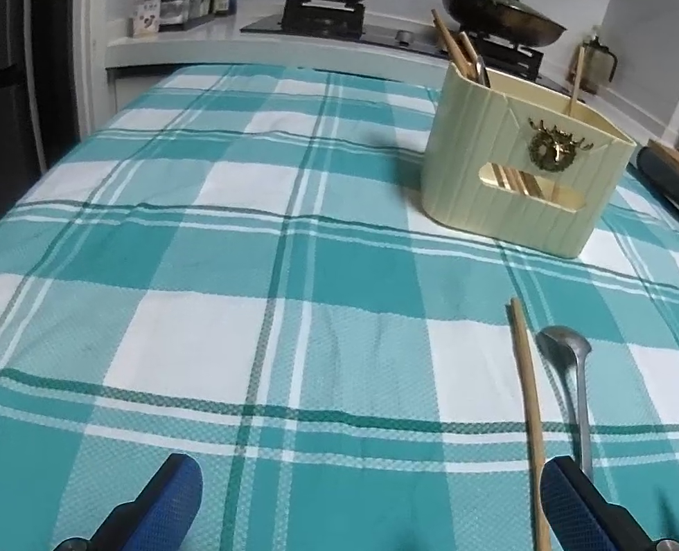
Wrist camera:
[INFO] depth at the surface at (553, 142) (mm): 287
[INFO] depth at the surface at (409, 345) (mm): 241
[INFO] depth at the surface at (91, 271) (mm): 255
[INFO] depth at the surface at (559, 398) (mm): 222
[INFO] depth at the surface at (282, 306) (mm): 251
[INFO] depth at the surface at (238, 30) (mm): 772
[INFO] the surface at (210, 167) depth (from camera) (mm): 377
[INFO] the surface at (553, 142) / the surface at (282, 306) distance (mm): 232
